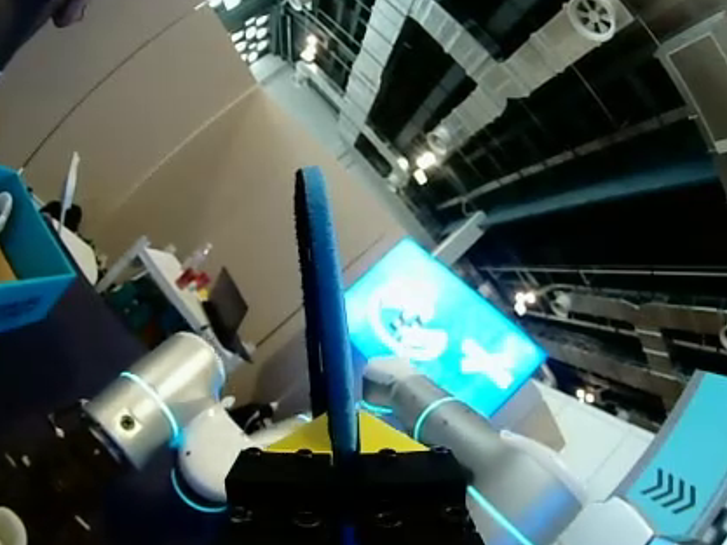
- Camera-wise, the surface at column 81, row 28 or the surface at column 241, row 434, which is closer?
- The surface at column 241, row 434.
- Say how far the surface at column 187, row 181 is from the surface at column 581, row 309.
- 695 cm.
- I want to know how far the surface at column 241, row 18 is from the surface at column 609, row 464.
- 806 cm.
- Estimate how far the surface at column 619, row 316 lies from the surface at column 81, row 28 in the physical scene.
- 777 cm.
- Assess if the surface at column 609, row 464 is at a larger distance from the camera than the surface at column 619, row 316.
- No.
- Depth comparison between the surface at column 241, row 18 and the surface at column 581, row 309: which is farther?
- The surface at column 581, row 309.
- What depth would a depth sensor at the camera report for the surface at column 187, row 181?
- 228 cm.
